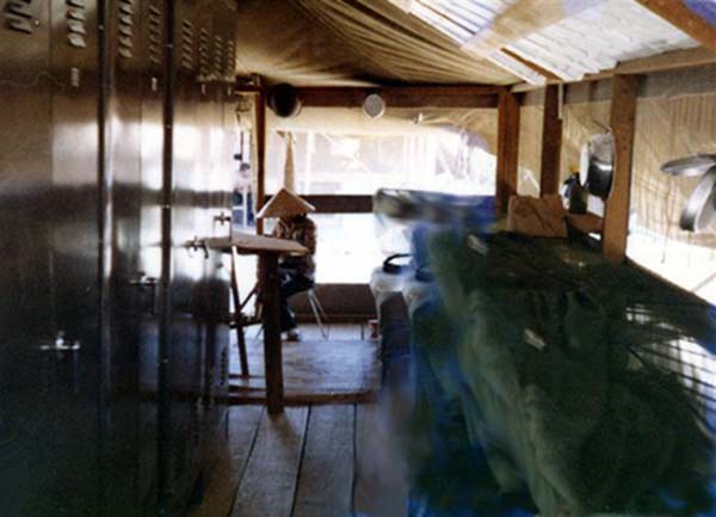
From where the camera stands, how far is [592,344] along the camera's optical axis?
9.75ft

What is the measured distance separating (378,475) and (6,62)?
3.44 m

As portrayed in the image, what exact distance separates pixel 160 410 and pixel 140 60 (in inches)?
47.3

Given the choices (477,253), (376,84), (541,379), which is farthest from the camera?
(376,84)

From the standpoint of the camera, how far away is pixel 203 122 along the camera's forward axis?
411cm

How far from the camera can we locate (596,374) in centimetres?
271

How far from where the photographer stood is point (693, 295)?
3.52 metres

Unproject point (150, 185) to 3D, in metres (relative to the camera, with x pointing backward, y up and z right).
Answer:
(-3.19, 0.23, -0.66)

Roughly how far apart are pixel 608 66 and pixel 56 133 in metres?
2.58

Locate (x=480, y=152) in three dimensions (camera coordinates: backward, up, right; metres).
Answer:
(-8.59, 0.91, 1.05)

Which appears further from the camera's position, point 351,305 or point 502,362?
point 351,305

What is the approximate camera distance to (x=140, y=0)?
2943 millimetres

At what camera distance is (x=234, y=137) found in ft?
17.5

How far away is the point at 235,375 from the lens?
20.7ft

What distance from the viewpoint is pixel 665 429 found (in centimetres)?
235

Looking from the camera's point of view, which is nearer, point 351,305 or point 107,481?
point 107,481

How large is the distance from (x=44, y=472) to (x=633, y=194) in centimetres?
283

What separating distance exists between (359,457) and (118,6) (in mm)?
2963

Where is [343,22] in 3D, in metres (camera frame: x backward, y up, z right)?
(-5.83, 1.37, -0.09)

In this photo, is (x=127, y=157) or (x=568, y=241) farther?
(x=568, y=241)

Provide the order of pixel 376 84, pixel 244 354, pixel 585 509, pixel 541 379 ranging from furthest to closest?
pixel 376 84
pixel 244 354
pixel 541 379
pixel 585 509

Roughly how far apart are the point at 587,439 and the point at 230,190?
3140 mm

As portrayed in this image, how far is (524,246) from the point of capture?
460cm
